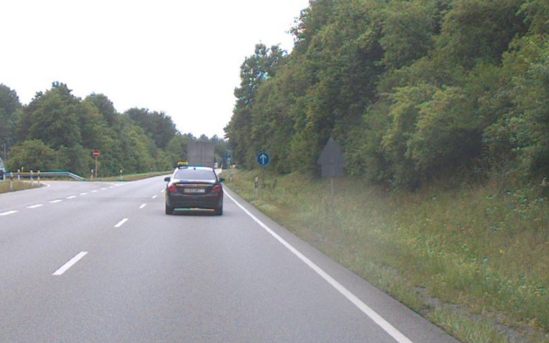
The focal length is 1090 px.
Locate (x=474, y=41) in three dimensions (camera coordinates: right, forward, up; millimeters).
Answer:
(5770, 31868, 3592)

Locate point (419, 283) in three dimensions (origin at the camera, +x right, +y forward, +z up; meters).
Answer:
(2.01, 15.31, -1.49)

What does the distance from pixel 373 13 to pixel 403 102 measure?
505 inches

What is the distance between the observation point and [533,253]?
1817 centimetres

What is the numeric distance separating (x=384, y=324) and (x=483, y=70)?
20.0 metres

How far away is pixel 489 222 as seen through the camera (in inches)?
901

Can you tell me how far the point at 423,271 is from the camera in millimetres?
16778

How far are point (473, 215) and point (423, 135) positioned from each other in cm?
635

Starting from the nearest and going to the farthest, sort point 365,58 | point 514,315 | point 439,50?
point 514,315
point 439,50
point 365,58

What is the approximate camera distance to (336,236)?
24.8m

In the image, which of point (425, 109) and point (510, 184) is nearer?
point (510, 184)

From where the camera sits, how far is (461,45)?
32299 millimetres

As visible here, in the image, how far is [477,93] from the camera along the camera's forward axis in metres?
29.5

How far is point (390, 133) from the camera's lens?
3432 centimetres

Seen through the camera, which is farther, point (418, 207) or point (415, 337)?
point (418, 207)

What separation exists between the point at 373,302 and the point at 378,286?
164cm

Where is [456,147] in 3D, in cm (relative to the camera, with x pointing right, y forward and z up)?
(491, 2976, 62)

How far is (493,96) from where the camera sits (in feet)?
93.6

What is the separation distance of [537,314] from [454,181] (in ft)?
60.3

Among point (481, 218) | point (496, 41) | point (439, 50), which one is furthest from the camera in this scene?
point (439, 50)

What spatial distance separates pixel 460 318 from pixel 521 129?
1281cm

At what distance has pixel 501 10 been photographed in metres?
31.9

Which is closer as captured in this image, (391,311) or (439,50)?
(391,311)
